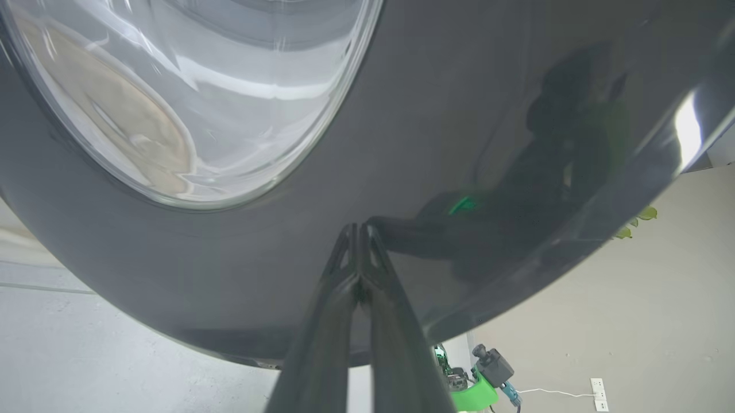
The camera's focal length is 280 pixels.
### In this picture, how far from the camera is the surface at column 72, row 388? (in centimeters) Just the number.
42.2

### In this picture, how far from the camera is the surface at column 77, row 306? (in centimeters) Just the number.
45.1

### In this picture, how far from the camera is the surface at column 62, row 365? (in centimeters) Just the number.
41.9

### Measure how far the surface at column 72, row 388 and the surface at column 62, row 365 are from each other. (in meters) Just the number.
0.042

